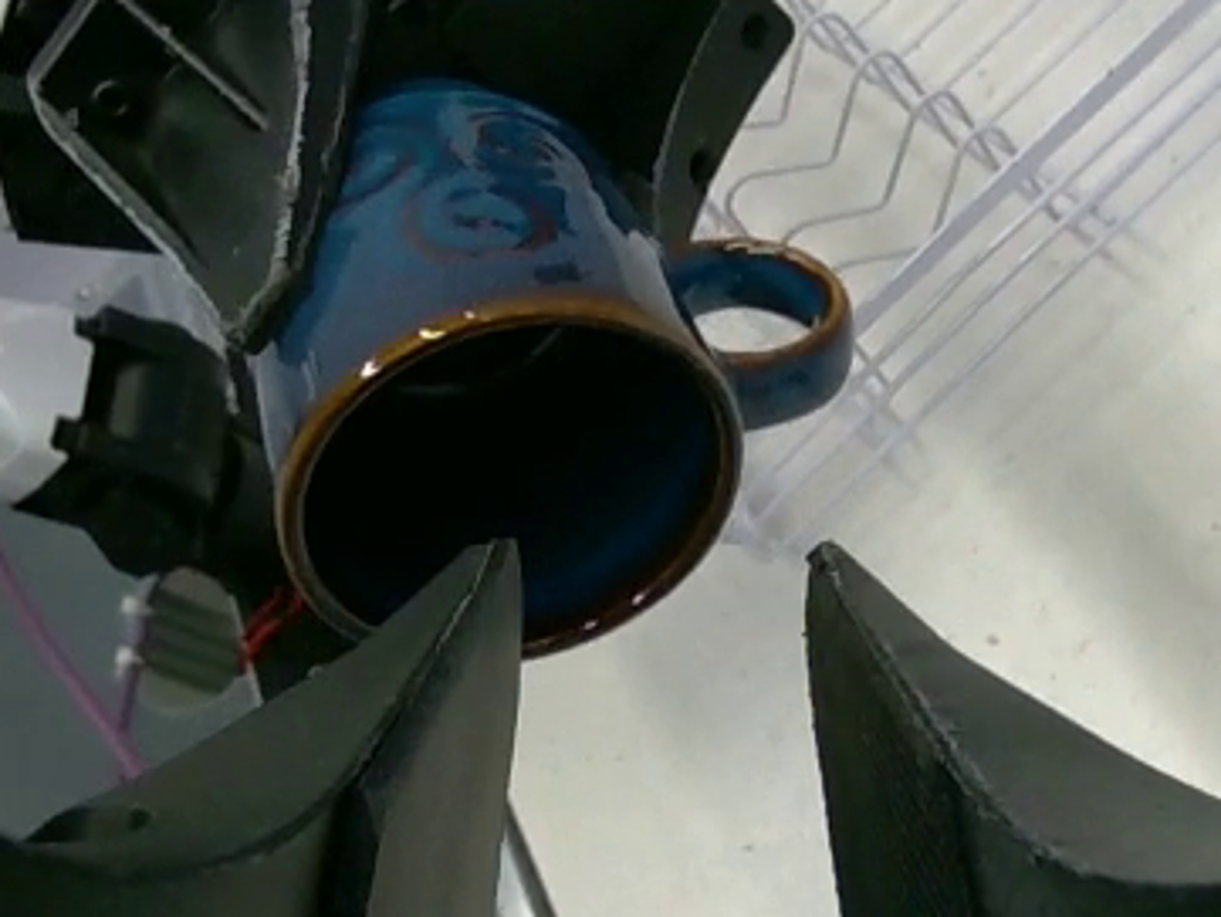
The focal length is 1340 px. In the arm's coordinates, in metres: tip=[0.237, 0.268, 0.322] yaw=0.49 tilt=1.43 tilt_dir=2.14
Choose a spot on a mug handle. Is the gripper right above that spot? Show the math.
Mug handle: pixel (732, 272)
Going straight down, the gripper lands at: (1172, 915)
Gap right in the picture ≈ -0.004 m
Gap up in the picture ≈ 0.058 m
Picture right, in the arm's axes = (cos(yaw), sin(yaw)) = (cos(0.49), sin(0.49)) = (0.882, 0.471)
Picture up, in the arm's axes = (-sin(yaw), cos(yaw)) = (-0.471, 0.882)
Move = gap right * picture right + gap up * picture up = -0.004 * (0.882, 0.471) + 0.058 * (-0.471, 0.882) = (-0.031, 0.049) m
New position = tip + move = (0.237, 0.268) + (-0.031, 0.049) = (0.206, 0.317) m
Length of the move = sqrt((-0.031)^2 + 0.049^2) = 0.058 m
Lined up (within 0.02 m)? 0.058 >= 0.02, so no
